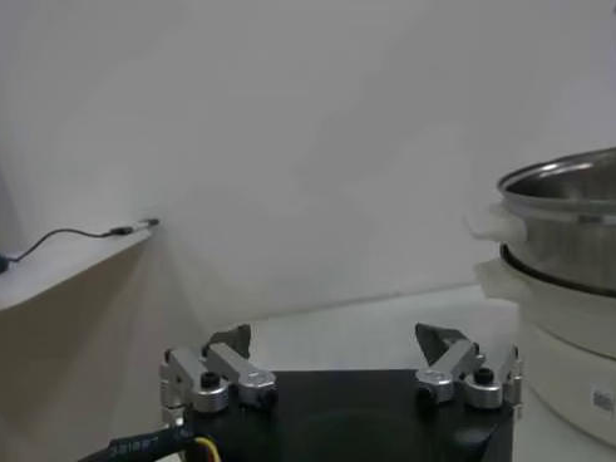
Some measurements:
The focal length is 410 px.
What is the direct line distance between the spot at pixel (37, 225) and the spot at pixel (85, 220)?
(a) 9.6 cm (b) 3.1 cm (c) 5.5 cm (d) 1.8 cm

a

I need to know: is the spot at pixel (18, 195) nearer the camera than the spot at pixel (577, 217) is?
(a) Yes (b) No

b

Find the depth of the spot at pixel (107, 279).
(a) 130.5 cm (b) 77.0 cm

b

